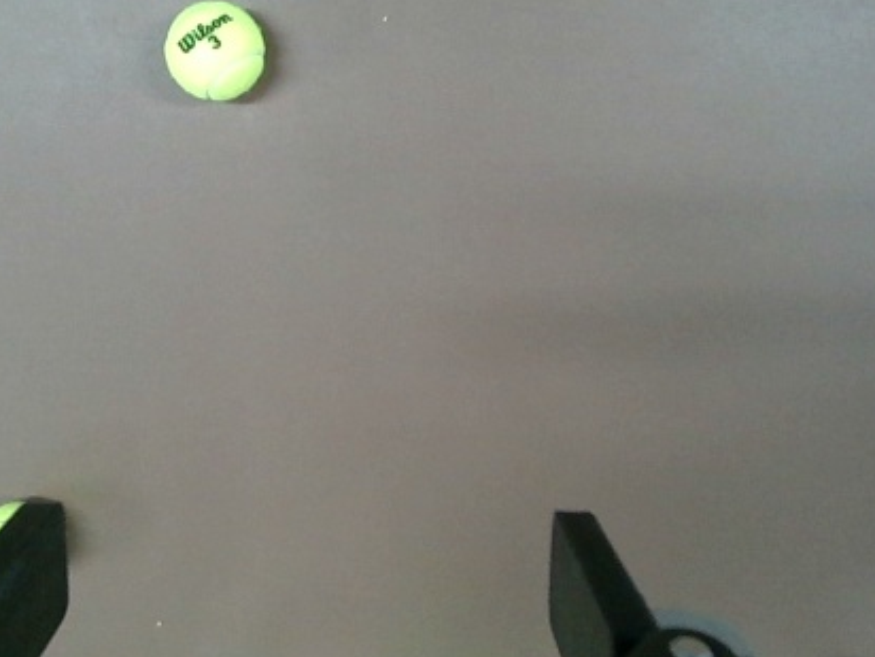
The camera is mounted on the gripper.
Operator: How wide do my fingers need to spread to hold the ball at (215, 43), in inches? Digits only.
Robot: 2.6
